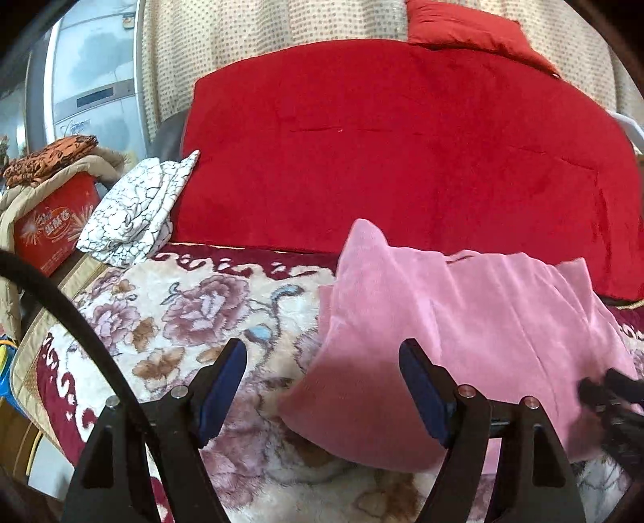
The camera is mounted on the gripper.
Input: Depth to the big red folded quilt at (395, 153), please.
A: 18.8 centimeters
B: 38.2 centimeters
C: 77.9 centimeters
Output: B: 38.2 centimeters
Input: camera to the white crackle-patterned cloth at (133, 209) distance pls
A: 20.4 centimeters
B: 42.0 centimeters
Output: B: 42.0 centimeters
Input: Between the surface at (212, 97) and the flowered blanket at (193, 314), which is at greater depth?
A: the flowered blanket at (193, 314)
B: the surface at (212, 97)
Output: B: the surface at (212, 97)
Input: From where the camera is, is the surface at (371, 246) the more distant one compared to the surface at (205, 247)?
A: No
B: Yes
Output: A: No
Input: How far is the big red folded quilt at (395, 153) located from the flowered blanket at (193, 314)?
A: 181.6 centimeters
B: 40.9 centimeters
C: 382.6 centimeters
D: 86.2 centimeters
Output: B: 40.9 centimeters
Input: Measure how far the surface at (387, 420) and the white crackle-patterned cloth at (133, 209) are from each other.
A: 209.0 centimeters
B: 59.4 centimeters
C: 111.4 centimeters
D: 392.2 centimeters
Output: B: 59.4 centimeters
Input: Straight-line distance, the surface at (371, 246) to the surface at (252, 111)?
A: 24.5 centimeters
B: 45.2 centimeters
Output: B: 45.2 centimeters
Input: Does the surface at (252, 111) lie farther from the camera than the surface at (467, 215)?
A: No
B: Yes
Output: B: Yes
